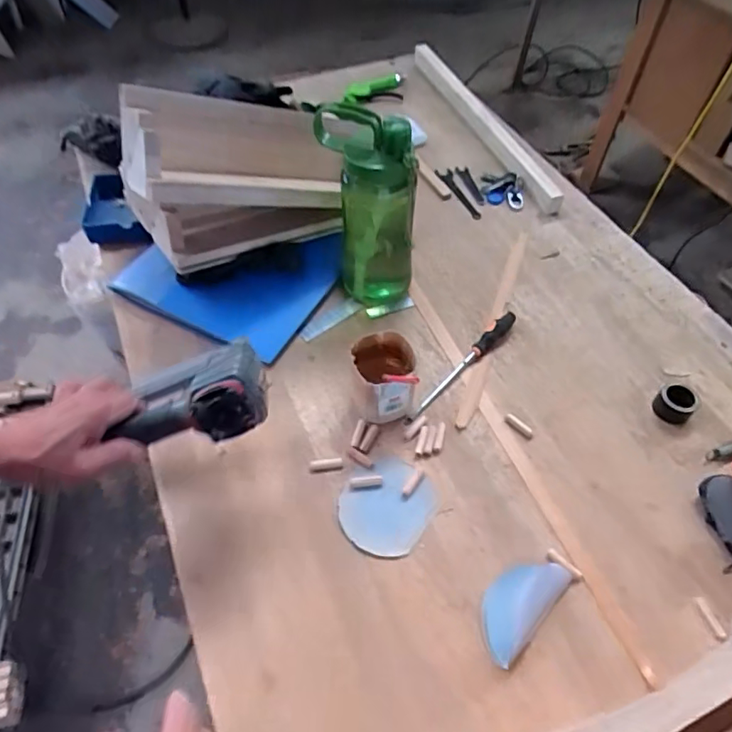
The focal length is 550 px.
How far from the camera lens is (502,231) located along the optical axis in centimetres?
93.2

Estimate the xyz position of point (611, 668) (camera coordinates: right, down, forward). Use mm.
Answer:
(243, 299, 544)

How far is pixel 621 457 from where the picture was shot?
68.4 centimetres

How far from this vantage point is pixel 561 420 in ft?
2.35

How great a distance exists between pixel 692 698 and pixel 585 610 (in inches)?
4.44

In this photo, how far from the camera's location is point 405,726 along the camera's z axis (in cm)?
51.0

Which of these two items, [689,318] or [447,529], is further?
[689,318]

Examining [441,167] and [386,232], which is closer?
[386,232]

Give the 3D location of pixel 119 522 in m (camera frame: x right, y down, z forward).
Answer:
(-0.620, 0.394, 1.380)

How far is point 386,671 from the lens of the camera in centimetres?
54.1

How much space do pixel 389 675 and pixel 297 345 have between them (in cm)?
43.5

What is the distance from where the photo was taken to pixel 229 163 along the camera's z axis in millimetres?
764

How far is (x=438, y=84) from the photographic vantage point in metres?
1.12

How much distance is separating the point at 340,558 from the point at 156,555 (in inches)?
36.83

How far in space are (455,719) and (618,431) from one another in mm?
394

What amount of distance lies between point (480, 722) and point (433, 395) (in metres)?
0.37

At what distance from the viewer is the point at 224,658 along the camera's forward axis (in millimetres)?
547

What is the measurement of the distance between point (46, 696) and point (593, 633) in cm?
120.4

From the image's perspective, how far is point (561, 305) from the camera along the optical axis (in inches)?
32.89

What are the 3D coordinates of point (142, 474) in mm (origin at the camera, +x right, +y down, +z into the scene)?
(-577, 280, 1419)

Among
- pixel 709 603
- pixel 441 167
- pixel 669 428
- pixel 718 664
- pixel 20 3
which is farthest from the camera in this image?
pixel 20 3

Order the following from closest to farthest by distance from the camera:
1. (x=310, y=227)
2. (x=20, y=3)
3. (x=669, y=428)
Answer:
(x=669, y=428)
(x=310, y=227)
(x=20, y=3)

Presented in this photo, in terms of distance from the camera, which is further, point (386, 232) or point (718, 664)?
point (386, 232)
